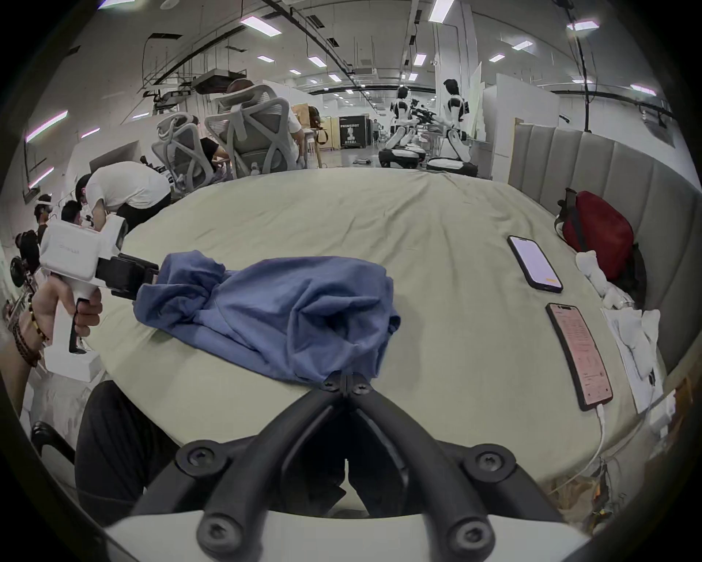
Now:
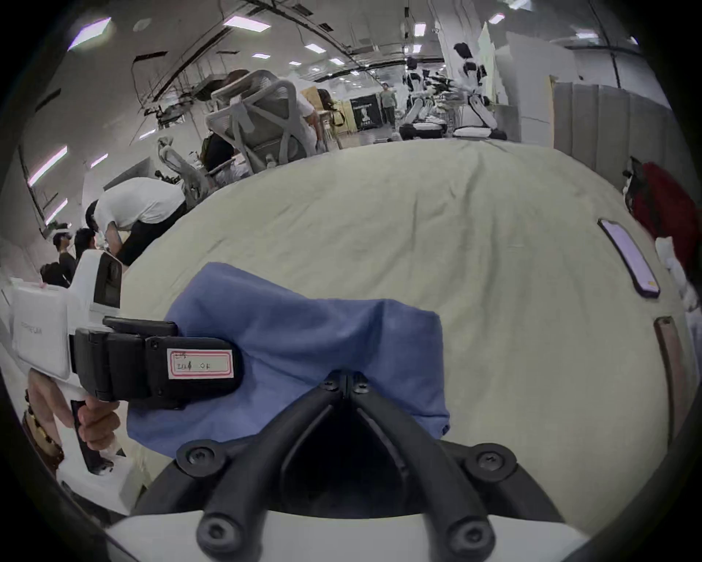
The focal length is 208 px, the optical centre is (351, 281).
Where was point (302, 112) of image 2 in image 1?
[291, 129]
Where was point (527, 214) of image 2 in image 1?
[436, 230]
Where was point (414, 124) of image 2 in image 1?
[393, 150]
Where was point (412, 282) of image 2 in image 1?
hidden
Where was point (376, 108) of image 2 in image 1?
[363, 129]
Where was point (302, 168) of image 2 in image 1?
[281, 180]
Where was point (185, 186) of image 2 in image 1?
[171, 178]
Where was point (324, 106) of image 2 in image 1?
[311, 124]
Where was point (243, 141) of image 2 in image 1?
[234, 146]
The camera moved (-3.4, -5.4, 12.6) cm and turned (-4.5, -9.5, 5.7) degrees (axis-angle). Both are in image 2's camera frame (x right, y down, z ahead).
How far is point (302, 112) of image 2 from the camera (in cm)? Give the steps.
Match in image 1: (291, 129)
Lens distortion: too large to triangulate
Depth ≈ 84.1 cm
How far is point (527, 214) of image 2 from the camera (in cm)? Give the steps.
Match in image 1: (436, 230)
Lens distortion: too large to triangulate
Depth ≈ 21.8 cm
